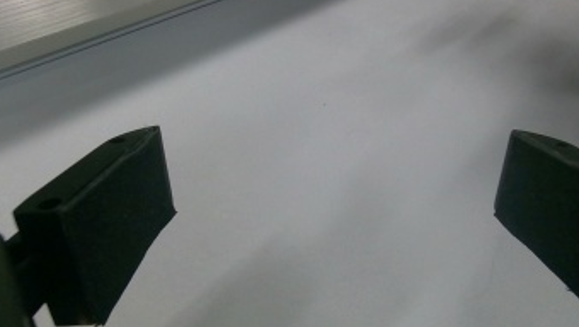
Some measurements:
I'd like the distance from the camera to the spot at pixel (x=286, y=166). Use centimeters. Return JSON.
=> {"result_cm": 17}
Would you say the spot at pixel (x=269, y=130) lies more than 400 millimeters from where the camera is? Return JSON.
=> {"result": false}
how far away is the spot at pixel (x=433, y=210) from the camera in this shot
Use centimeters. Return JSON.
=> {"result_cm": 16}
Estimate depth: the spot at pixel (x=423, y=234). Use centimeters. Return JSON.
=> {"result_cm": 16}
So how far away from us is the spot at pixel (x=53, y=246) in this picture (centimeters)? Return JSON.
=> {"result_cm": 6}
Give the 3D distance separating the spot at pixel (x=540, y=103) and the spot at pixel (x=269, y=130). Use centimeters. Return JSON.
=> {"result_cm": 17}
